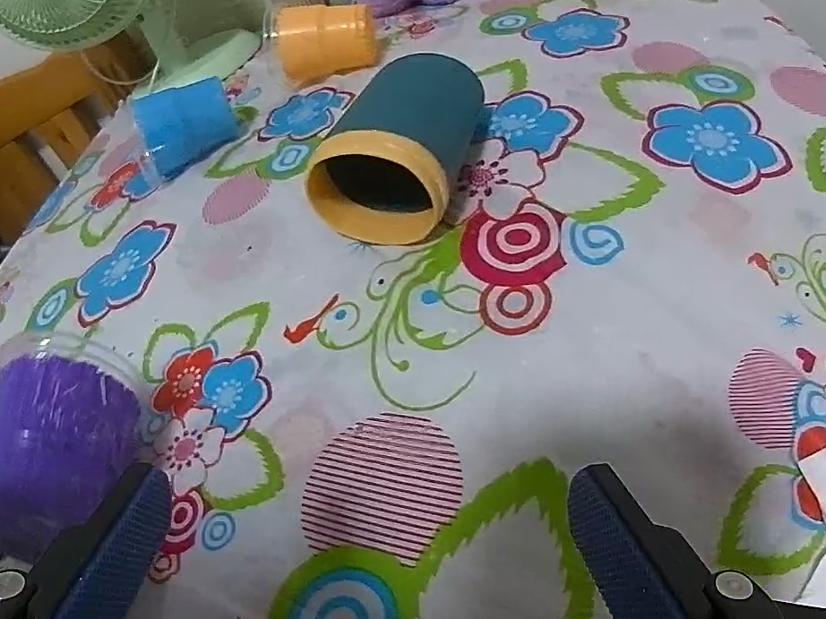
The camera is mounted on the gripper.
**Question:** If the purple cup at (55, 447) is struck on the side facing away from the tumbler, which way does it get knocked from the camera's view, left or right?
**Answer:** right

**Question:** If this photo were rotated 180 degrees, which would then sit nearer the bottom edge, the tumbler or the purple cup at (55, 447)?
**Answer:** the tumbler

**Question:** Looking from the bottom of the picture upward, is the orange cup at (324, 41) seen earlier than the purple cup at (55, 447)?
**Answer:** no

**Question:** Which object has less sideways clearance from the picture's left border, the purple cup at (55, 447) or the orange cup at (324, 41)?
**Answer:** the purple cup

